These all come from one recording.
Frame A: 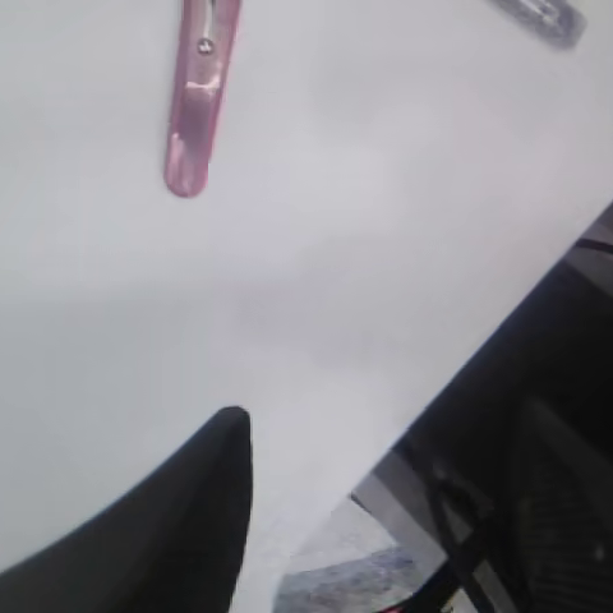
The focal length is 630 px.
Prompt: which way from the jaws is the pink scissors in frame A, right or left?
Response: left

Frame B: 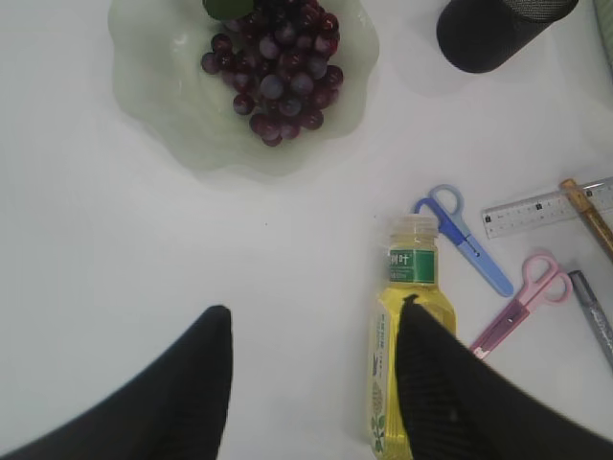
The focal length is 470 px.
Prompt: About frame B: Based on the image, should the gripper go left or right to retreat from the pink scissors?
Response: left

